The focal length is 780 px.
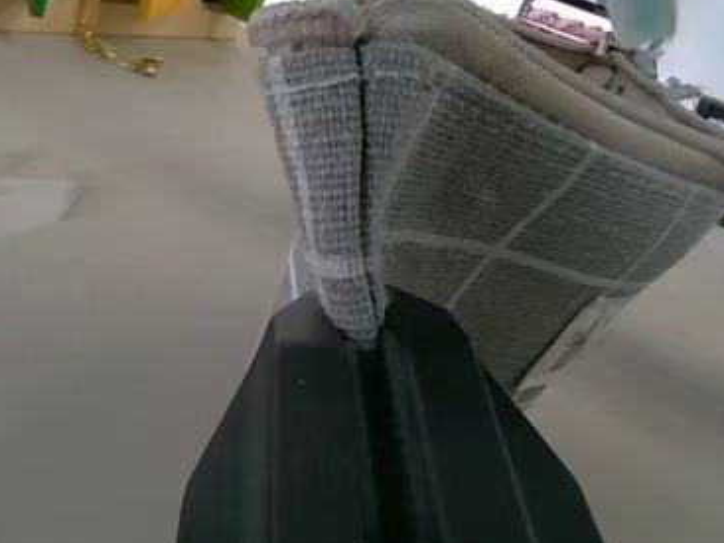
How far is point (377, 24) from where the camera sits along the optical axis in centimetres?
7.4

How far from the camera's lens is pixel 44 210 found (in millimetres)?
296

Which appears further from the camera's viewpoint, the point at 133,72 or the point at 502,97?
the point at 133,72

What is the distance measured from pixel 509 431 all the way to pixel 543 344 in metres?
0.069

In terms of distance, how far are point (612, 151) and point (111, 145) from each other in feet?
1.099

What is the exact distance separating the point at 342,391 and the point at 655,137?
0.214 ft

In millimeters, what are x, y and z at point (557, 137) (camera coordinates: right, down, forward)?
(23, -16, 96)

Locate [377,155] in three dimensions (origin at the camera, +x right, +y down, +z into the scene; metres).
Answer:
(0.001, -0.012, 0.078)

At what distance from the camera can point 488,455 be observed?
0.066 m

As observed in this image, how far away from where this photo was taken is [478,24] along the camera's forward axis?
3.22 inches

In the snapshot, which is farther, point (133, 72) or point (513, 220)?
point (133, 72)

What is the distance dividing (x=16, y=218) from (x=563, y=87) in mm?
243

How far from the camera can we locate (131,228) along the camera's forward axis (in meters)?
0.306

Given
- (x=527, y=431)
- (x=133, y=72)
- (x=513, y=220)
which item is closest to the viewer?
(x=527, y=431)

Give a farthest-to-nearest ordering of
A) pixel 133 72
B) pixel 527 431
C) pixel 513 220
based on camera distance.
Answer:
pixel 133 72, pixel 513 220, pixel 527 431

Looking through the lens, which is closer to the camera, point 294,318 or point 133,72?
point 294,318

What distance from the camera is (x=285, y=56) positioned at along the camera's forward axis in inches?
2.85

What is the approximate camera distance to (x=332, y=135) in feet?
0.246

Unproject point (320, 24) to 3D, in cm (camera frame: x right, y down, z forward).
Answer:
(-0.4, -2.3, 7.1)

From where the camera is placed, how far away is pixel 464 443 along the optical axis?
0.067 metres

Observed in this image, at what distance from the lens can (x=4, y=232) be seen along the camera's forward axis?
27.1 cm

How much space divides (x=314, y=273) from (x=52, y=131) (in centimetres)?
34.8

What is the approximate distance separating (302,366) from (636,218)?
6.5 cm
